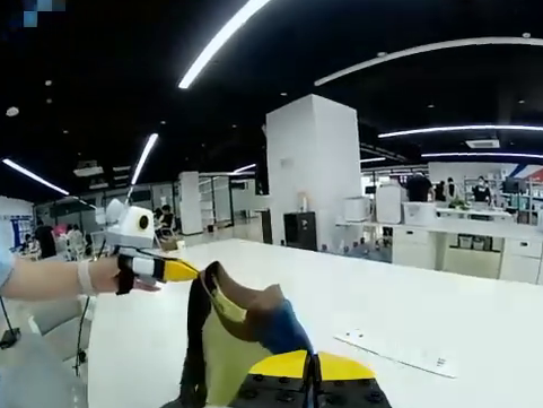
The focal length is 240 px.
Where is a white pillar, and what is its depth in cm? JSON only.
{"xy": [313, 176], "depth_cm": 292.0}
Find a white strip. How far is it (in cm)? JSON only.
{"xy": [397, 354], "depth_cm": 43.1}
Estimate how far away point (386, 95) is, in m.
3.11
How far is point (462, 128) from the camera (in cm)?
368.2
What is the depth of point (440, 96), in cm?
286.1
